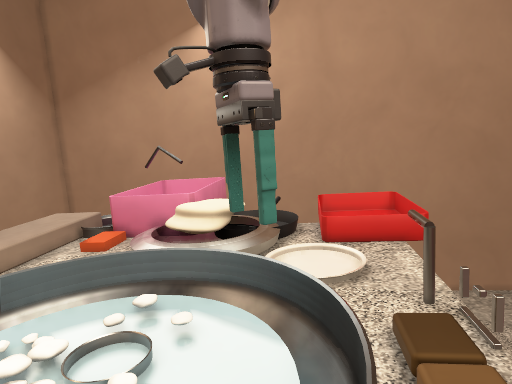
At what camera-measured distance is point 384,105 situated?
2.174 m

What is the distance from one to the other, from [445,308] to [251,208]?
1757mm

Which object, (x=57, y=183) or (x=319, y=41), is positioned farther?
(x=57, y=183)

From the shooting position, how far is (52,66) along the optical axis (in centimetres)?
244.7

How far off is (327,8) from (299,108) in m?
0.613

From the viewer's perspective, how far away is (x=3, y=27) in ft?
6.887

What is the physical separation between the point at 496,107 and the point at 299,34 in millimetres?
1257

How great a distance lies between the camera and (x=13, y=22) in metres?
2.173

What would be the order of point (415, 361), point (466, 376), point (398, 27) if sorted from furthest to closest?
point (398, 27) > point (415, 361) > point (466, 376)

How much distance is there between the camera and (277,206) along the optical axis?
2.370 metres

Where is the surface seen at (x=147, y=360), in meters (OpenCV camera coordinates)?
(-0.133, 0.207, 0.432)

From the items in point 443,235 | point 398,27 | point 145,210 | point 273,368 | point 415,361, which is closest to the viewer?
point 273,368

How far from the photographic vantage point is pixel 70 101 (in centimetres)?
246.8

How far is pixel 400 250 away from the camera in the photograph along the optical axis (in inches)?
41.09

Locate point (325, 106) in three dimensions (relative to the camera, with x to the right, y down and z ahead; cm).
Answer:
(44.1, -54.2, 222.5)

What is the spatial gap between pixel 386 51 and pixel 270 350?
2.124 metres

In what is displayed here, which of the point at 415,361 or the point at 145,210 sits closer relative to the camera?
the point at 415,361

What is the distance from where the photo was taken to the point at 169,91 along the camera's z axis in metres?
2.355

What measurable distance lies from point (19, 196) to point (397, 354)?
2333mm

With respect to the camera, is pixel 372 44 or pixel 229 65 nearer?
pixel 229 65

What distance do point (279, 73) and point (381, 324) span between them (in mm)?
1876

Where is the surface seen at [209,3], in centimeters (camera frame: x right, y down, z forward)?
(-4.8, -19.4, 36.0)

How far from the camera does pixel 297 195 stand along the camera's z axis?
2.339m
